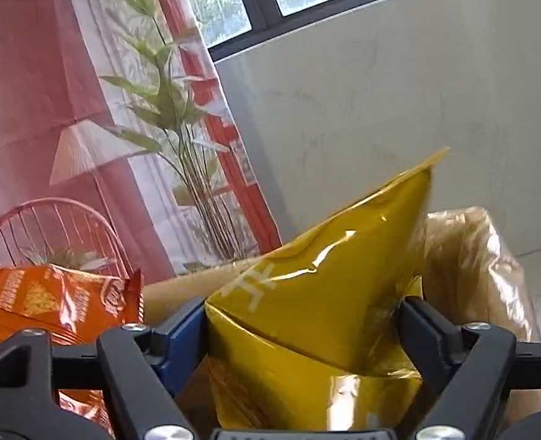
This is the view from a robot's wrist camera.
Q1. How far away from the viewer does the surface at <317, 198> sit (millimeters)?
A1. 1559 mm

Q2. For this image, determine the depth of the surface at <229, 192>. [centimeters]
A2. 132.0 cm

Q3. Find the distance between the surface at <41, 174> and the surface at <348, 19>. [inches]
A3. 39.3 in

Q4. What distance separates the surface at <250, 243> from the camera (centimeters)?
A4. 135.6 cm

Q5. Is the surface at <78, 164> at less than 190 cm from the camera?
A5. yes

